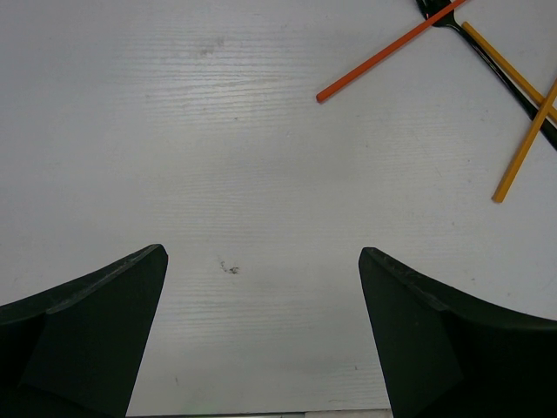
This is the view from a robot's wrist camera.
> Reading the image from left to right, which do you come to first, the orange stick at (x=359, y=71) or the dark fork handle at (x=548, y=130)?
the orange stick
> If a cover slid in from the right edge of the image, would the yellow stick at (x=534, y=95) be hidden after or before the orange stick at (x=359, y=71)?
before
